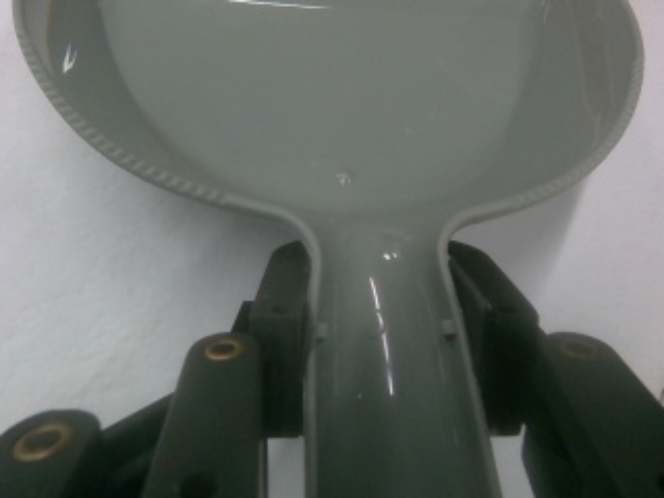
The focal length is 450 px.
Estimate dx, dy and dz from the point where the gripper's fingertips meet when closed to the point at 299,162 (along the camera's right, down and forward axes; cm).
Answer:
(-1.8, -3.1, 0.8)

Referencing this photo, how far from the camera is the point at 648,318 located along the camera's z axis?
14.8cm

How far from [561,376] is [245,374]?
0.043 metres

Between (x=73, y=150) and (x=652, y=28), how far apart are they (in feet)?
0.798

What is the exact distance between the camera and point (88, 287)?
0.131m

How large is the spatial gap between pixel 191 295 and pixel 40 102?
86 mm

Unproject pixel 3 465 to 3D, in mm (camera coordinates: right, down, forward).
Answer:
(-38, 25, 51)

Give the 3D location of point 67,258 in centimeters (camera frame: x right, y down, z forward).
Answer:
(-7.9, 0.3, 13.3)

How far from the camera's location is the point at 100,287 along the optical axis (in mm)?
131

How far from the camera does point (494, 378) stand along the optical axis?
7.2cm

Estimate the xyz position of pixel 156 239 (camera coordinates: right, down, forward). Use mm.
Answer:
(-54, -3, 138)

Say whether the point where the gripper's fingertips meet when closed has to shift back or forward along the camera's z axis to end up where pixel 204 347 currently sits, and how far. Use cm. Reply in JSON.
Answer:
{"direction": "back", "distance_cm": 4.4}

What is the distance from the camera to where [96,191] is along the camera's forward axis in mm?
141

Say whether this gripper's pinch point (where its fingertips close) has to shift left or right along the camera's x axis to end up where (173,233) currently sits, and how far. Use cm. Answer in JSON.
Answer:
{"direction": "left", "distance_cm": 5.9}

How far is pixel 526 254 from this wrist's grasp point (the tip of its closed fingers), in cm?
6.7

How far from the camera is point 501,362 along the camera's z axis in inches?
2.81

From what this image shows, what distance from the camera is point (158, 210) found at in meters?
0.141

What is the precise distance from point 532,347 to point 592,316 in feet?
0.311

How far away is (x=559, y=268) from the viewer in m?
0.151

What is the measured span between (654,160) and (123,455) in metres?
0.201

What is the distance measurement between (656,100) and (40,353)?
0.241m

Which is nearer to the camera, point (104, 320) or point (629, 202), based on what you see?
point (104, 320)

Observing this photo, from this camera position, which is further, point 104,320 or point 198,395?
point 104,320

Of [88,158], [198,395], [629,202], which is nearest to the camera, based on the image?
[198,395]

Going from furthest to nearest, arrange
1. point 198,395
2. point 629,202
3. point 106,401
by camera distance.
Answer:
point 629,202 > point 106,401 > point 198,395

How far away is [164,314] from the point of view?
0.130m
